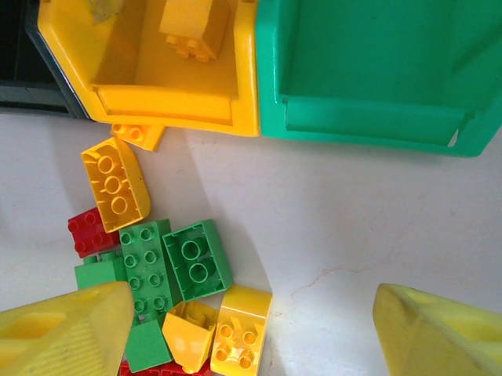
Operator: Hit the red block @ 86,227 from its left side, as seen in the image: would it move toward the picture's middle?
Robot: yes
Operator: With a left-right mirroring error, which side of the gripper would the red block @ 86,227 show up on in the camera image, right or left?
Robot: right
